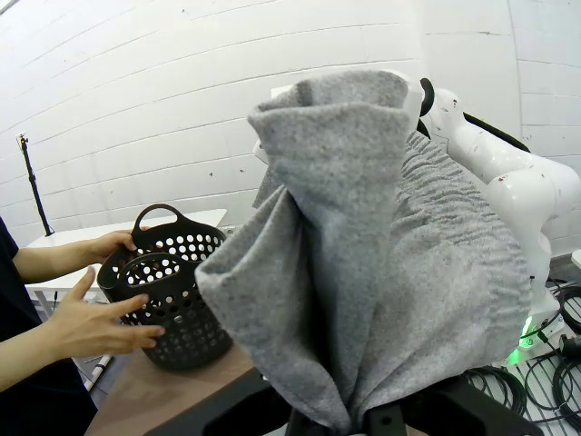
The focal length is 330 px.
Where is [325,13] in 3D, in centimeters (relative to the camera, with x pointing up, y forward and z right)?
(99.2, 133.7, 17.1)

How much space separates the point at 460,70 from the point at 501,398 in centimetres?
147.1

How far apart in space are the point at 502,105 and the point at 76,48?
92.93 inches

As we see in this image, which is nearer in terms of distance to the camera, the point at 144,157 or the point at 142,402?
the point at 142,402

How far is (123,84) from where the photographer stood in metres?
1.487

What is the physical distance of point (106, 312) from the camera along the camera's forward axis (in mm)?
366

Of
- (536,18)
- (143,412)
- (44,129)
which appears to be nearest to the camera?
(143,412)

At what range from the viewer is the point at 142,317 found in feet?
1.458

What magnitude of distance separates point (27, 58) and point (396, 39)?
217.4 centimetres

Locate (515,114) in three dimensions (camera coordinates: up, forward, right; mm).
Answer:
(574, 1402, 1212)

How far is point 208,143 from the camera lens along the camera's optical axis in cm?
159.1

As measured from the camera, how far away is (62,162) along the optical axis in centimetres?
165.7

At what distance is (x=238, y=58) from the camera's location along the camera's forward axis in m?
1.438

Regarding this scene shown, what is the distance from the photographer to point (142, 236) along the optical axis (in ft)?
2.043

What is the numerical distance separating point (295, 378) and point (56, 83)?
2142mm

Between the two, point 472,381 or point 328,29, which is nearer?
point 472,381

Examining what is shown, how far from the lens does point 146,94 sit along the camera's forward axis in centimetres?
150.7

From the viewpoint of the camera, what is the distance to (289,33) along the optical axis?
138.3 centimetres

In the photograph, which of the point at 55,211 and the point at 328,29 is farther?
the point at 55,211

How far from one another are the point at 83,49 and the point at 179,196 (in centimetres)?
104.5

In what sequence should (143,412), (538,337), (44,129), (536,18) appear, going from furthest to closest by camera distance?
1. (44,129)
2. (536,18)
3. (538,337)
4. (143,412)

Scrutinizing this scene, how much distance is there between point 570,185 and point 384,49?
120.1 centimetres

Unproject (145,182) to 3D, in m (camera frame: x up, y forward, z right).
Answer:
(0.219, 1.682, -0.793)
